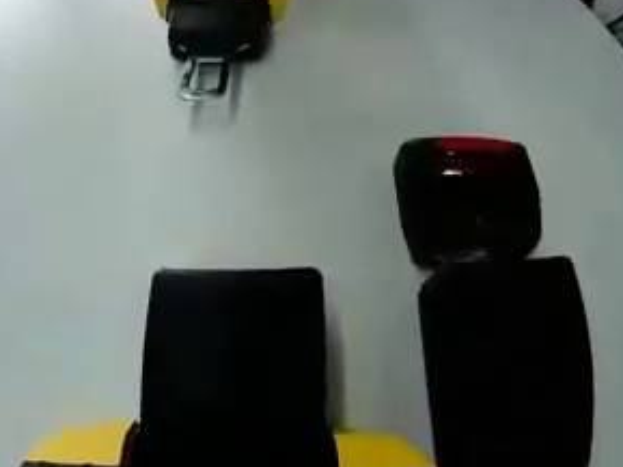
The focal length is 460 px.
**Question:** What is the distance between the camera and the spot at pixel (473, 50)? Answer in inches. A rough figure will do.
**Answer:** 9 inches

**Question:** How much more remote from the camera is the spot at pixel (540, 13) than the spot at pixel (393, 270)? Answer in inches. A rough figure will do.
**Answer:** 4 inches

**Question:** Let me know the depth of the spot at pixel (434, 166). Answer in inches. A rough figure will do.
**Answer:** 6 inches

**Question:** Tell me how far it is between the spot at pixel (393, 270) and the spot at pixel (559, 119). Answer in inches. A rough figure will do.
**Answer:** 5 inches

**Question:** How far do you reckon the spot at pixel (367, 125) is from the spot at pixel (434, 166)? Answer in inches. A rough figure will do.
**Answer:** 2 inches

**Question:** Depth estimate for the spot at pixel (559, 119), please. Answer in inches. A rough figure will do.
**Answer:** 8 inches

